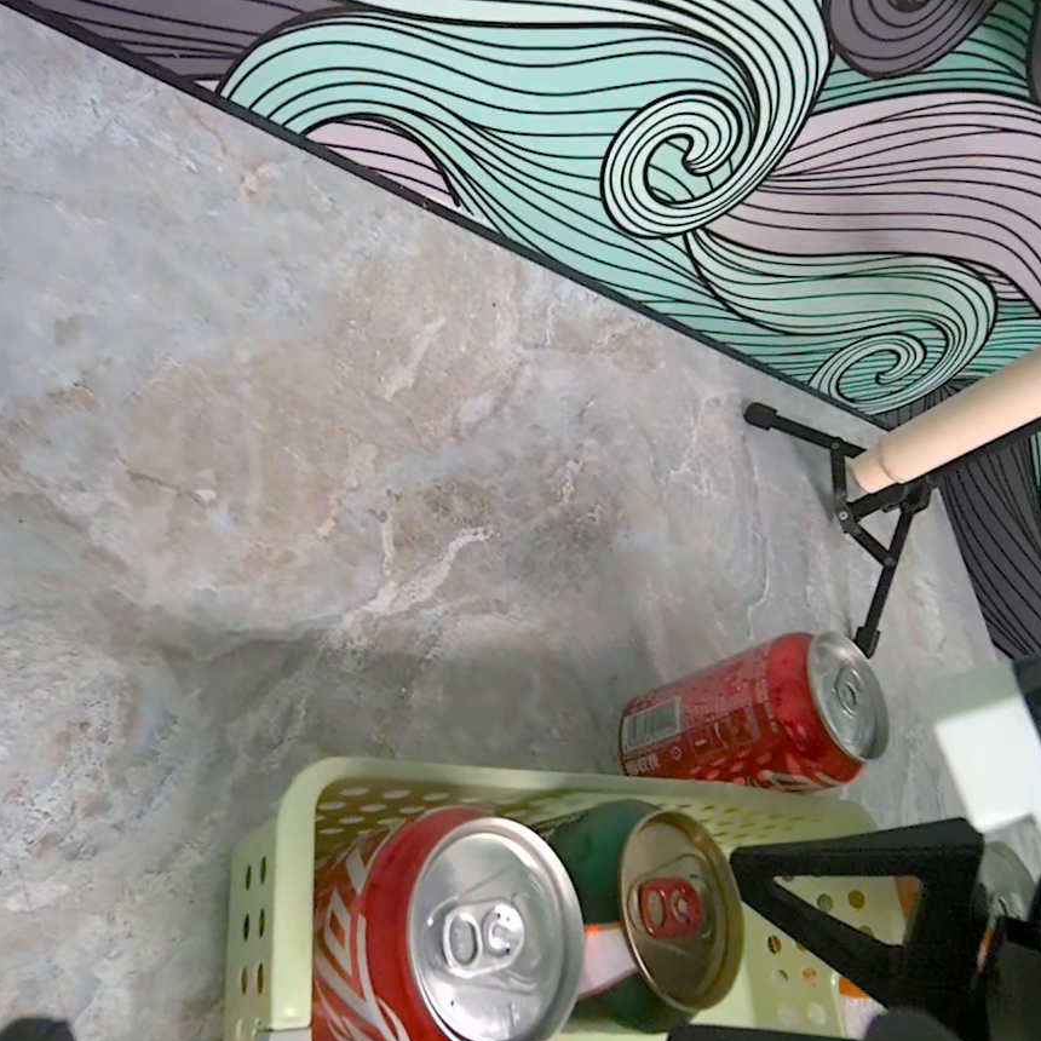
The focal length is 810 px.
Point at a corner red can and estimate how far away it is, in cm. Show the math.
Location: (776, 719)
Opposite edges: (623, 711), (886, 711)
Size in pixels = 886 - 623 = 263 px
True size ≈ 11.9 cm
Depth = focal length * true size / size in pixels = 810 * 11.9 / 263 = 36.7 cm
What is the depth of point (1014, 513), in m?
0.787
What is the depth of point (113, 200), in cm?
36.0
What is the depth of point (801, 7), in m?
0.454
